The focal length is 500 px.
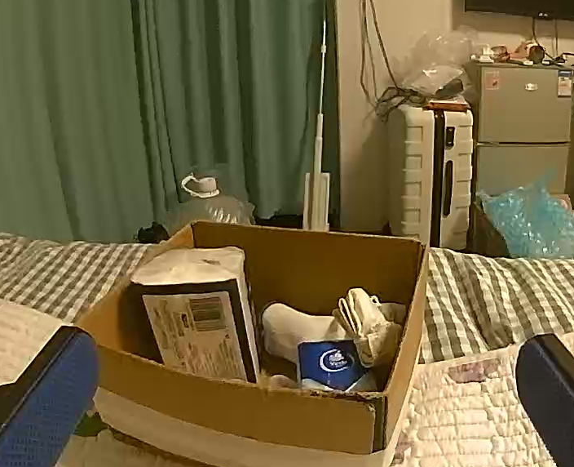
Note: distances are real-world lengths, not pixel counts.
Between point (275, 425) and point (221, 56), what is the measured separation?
2.05m

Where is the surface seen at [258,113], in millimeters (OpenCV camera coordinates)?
(-126, -523, 2168)

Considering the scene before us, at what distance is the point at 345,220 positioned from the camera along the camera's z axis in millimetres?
2298

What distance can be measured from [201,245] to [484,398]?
277 millimetres

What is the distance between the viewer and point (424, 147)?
175.3cm

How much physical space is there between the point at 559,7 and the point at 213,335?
6.867ft

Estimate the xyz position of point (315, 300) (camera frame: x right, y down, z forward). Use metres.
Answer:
(0.024, 0.059, 0.439)

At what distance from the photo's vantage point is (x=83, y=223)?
1.71 metres

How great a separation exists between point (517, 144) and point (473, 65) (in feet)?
1.11

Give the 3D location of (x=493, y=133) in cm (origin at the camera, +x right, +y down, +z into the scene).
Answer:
(75.7, -35.7, 170.9)

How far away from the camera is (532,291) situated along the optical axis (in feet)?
1.58

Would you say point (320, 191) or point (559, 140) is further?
point (320, 191)

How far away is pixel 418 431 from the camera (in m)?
0.35

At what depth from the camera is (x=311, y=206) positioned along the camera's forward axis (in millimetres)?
2164

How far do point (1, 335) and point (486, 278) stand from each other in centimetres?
51.2

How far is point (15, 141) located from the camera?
1311 millimetres

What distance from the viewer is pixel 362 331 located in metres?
0.37

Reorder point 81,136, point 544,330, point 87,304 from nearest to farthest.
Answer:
point 544,330, point 87,304, point 81,136

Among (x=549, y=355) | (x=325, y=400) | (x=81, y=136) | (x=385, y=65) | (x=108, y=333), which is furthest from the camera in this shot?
(x=385, y=65)

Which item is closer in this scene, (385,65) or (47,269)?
(47,269)

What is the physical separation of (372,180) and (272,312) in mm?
1847

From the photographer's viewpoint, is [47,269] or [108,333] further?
[47,269]

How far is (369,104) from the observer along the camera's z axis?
2.09 meters
